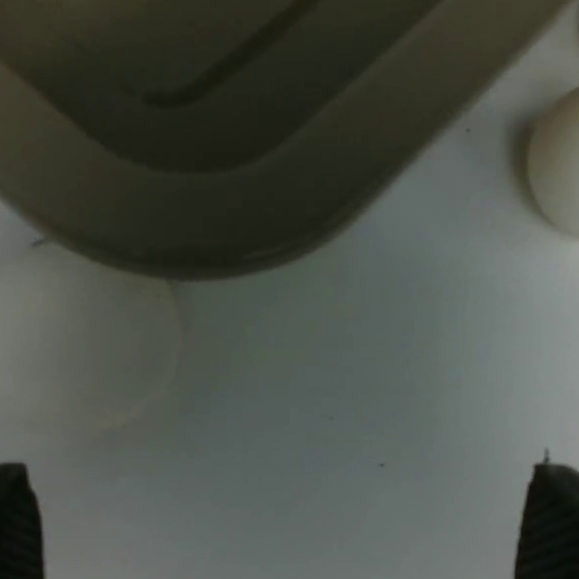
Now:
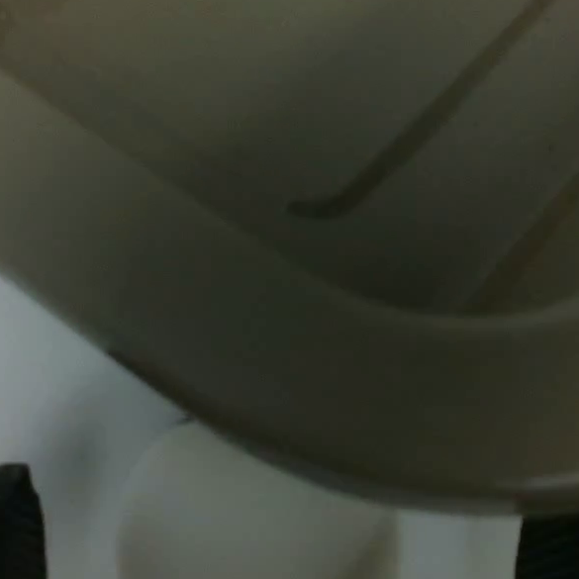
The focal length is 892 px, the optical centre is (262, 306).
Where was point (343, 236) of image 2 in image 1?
[173, 131]
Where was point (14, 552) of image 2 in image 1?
on the gripper
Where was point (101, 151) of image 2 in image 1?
out of view
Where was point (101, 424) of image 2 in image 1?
out of view
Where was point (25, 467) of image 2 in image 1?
on the gripper
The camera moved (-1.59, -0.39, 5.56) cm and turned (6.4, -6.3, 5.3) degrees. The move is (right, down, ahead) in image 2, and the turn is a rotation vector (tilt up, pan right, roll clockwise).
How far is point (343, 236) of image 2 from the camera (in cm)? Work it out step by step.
Match in image 1: (173, 131)
Lens distortion: small
With the camera's turn undone = (173, 131) rotated by (-6.4, 6.3, -5.3) degrees = (261, 238)
Shift in x = 261 − 343 = -82 px
Pixels from centre = 261 − 262 = -1 px
Depth = (focal length × move right − pixels from centre × move ahead) / shift = (892 × (-1.59) − (-1) × 5.56) / (-82) = (-1418.28 − (-5.56)) / (-82) = -1412.72 / (-82) = 17.2 cm
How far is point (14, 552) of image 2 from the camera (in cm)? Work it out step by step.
Match in image 1: it moves with the camera, so can't triangulate
Depth ≈ 10.6 cm
